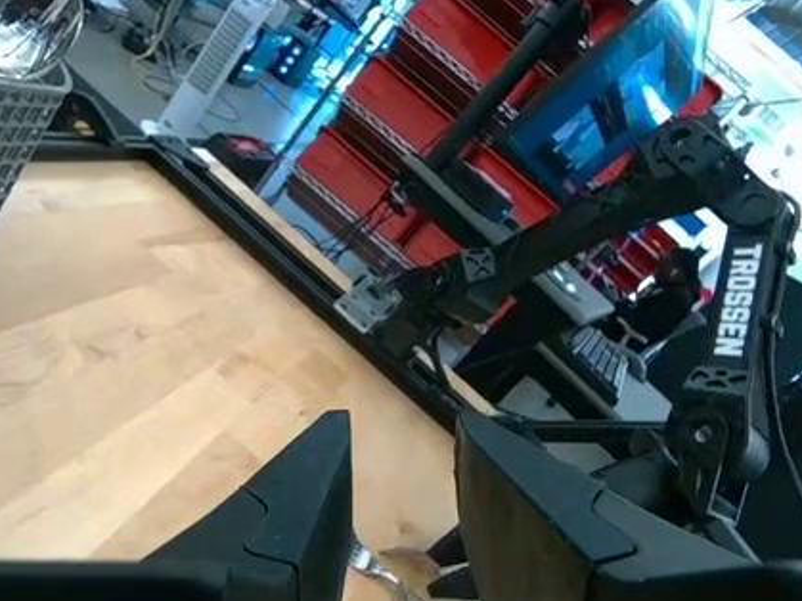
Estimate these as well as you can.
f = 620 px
Prompt: What's the remaining forward stroke to the silver fork located at (372, 571) (centimeters)?
Response: I'd say 26.5 cm.

Prompt: Does pointing the jaws straight at the silver fork located at (372, 571) require an upward or a downward shift in the gripper camera image?
Response: Nudge it down.

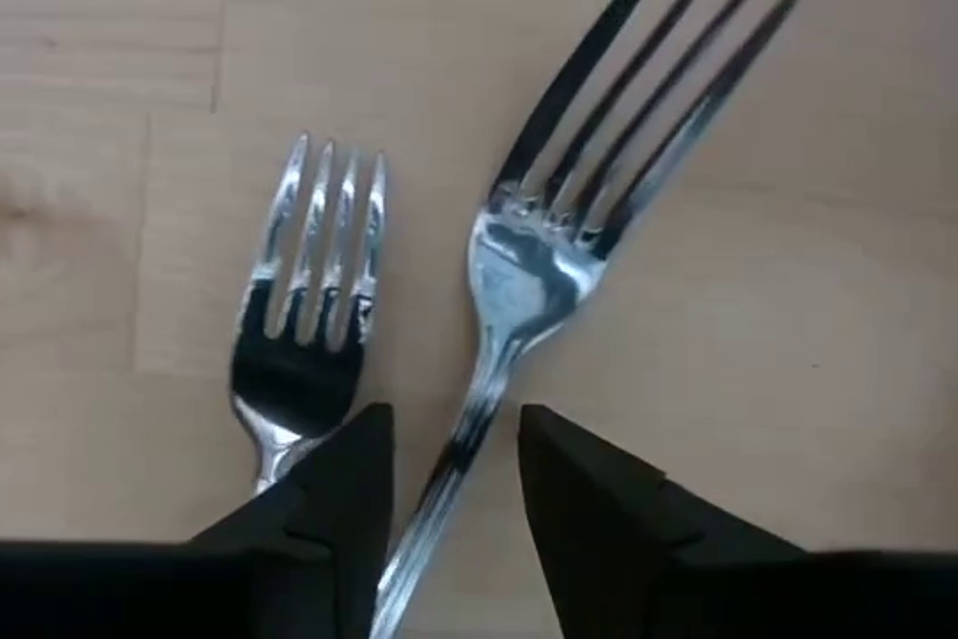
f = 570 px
Prompt: Does pointing the jaws straight at the fork located at (295, 370) require an upward or a downward shift in the gripper camera image?
Response: Nudge it up.

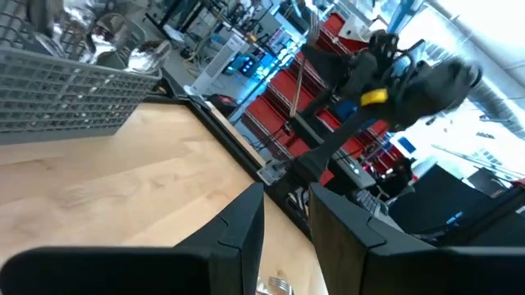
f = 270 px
Prompt: Does pointing the jaws straight at the silver fork located at (276, 282) require an upward or a downward shift in the gripper camera image?
Response: Nudge it down.

